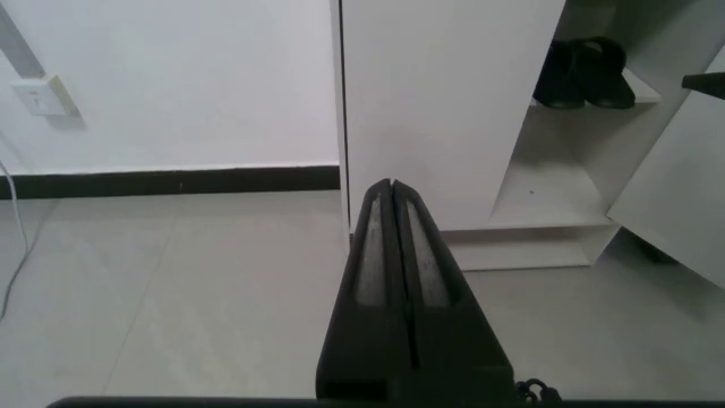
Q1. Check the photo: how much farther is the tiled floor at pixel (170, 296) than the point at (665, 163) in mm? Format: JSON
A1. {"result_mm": 149}

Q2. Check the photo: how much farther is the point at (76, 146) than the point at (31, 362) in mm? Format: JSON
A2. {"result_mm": 142}

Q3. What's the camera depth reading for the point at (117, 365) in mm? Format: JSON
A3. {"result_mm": 539}

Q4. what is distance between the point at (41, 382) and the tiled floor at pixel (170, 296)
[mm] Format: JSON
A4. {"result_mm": 197}

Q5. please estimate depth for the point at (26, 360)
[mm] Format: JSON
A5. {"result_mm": 546}

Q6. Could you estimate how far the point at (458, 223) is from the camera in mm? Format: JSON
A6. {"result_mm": 549}

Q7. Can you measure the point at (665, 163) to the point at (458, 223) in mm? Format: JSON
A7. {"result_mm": 272}

